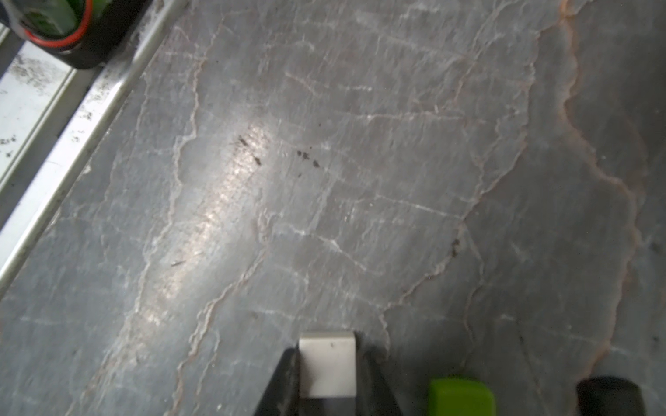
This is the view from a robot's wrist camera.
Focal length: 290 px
From the green cap at (461, 414) to the white cap at (326, 371) it is 4.2 centimetres.
Relative to the camera, the black cap at (611, 407) sits at a depth of 9.2 centimetres.
Relative to the camera, the green cap at (461, 414) sits at a depth of 9.0 centimetres.
The white cap at (326, 371) appears at a camera distance of 9.2 centimetres.
The table at (336, 161) appears at a camera distance of 10.1 centimetres.
